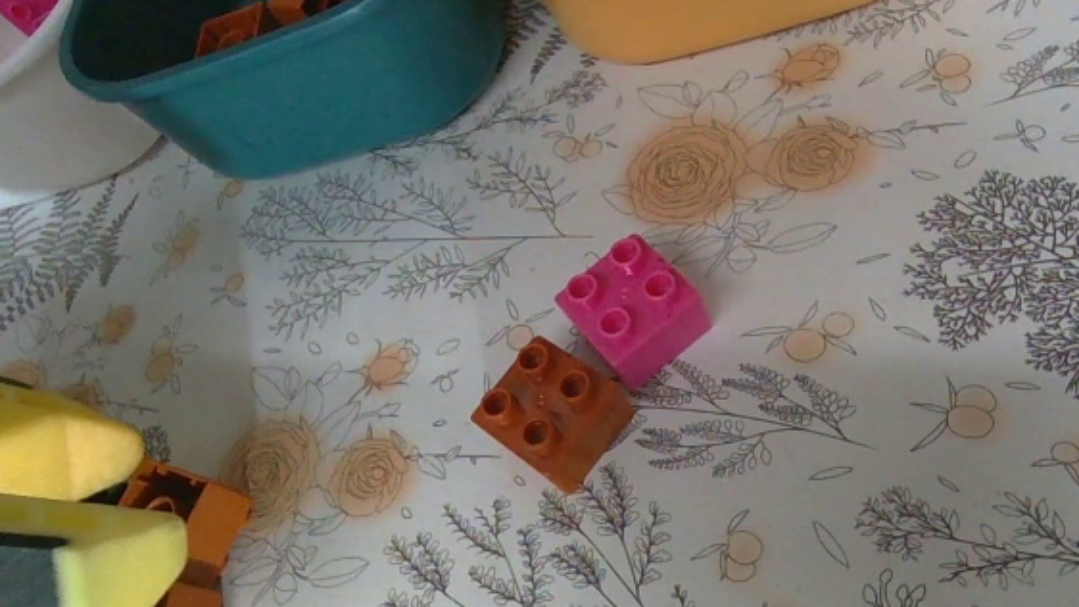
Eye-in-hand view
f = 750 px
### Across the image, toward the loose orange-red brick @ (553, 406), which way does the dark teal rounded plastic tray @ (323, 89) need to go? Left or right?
Right.

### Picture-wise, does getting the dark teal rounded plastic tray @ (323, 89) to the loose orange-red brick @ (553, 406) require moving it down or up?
Down.

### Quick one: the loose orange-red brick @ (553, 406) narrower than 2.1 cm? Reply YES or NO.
NO.

